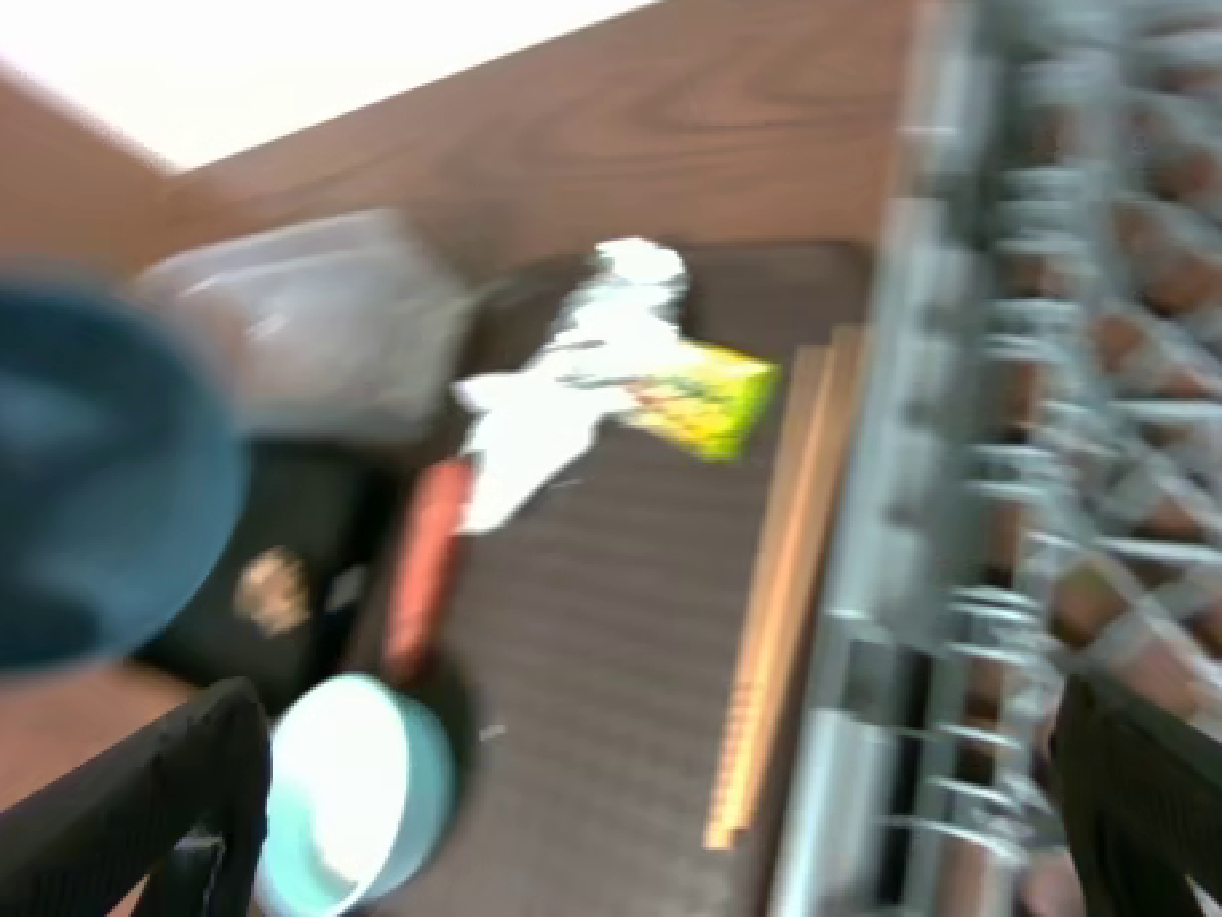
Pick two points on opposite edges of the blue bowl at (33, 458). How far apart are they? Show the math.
Real span ~ 18.4 cm
Opposite edges: (33, 287), (33, 669)
Span in the image = 669 - 287 = 382 px
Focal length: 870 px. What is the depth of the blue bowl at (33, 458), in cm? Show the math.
Depth = focal length * real span / span in the image = 870 * 18.4 / 382 = 41.9 cm
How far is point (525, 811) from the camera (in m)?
0.441
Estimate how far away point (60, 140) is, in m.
0.929
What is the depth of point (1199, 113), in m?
0.362
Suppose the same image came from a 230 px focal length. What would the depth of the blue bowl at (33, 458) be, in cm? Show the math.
Depth = focal length * real span / span in the image = 230 * 18.4 / 382 = 11.1 cm
